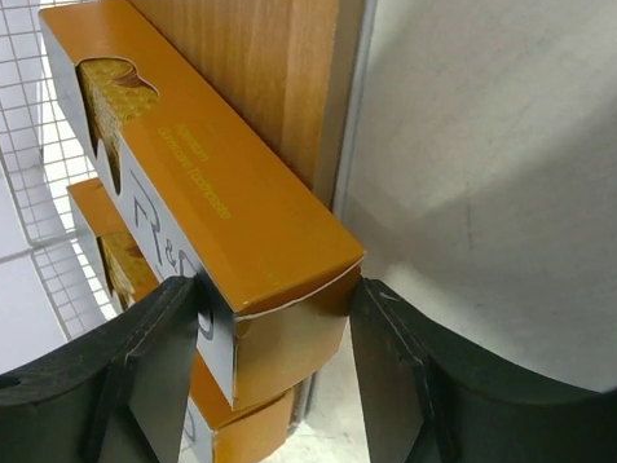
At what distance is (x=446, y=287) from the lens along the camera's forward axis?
14.7 centimetres

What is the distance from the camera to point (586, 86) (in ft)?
0.324

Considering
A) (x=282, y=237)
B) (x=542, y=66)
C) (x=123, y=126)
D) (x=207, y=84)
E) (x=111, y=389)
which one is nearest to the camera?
(x=111, y=389)

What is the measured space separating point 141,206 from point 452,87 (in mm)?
100

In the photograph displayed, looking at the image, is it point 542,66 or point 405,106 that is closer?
point 542,66

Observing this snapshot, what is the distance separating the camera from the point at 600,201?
104 mm

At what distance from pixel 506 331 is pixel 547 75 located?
0.214 ft

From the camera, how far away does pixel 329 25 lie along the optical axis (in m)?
0.129

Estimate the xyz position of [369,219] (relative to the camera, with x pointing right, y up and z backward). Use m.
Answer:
(0.019, 0.004, -0.164)

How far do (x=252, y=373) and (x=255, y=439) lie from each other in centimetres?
9.7

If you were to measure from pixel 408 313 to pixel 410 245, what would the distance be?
0.146 feet

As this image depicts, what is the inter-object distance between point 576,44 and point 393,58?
4.7 centimetres

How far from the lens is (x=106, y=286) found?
287mm

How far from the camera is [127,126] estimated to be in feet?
0.523

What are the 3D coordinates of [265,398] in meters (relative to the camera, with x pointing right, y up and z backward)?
(-0.013, -0.050, -0.153)

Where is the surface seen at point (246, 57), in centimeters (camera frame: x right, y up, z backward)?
(-2.0, 5.7, -16.5)

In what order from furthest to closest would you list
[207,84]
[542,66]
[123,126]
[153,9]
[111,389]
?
[153,9]
[207,84]
[123,126]
[542,66]
[111,389]

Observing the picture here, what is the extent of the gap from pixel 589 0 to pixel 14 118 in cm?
70.5

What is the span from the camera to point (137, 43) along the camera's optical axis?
19.9 centimetres

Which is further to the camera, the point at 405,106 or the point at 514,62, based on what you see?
the point at 405,106

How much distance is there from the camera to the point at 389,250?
0.161 meters

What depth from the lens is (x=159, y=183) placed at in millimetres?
142

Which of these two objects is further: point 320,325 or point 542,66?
point 320,325
